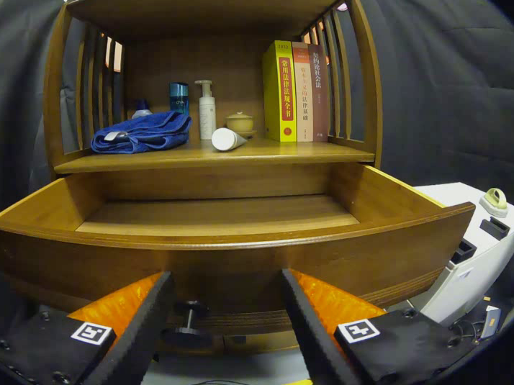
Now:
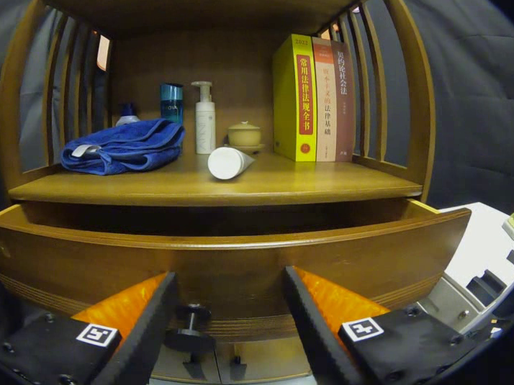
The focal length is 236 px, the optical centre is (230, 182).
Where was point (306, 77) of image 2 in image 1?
[287, 75]
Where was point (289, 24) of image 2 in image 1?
[276, 29]
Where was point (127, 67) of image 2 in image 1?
[139, 69]
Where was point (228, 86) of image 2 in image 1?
[225, 83]
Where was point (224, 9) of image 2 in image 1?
[219, 19]
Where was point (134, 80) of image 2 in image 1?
[145, 79]
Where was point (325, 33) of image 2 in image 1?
[306, 36]
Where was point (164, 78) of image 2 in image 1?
[171, 77]
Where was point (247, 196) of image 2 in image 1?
[239, 159]
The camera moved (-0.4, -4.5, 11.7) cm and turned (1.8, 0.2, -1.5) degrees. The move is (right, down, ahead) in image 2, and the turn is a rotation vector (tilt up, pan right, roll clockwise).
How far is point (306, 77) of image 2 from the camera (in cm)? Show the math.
In image 1: (287, 75)
Lens distortion: too large to triangulate
Estimated depth ≈ 38.1 cm
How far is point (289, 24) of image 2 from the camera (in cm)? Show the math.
In image 1: (276, 29)
Lens distortion: too large to triangulate
Estimated depth ≈ 46.6 cm
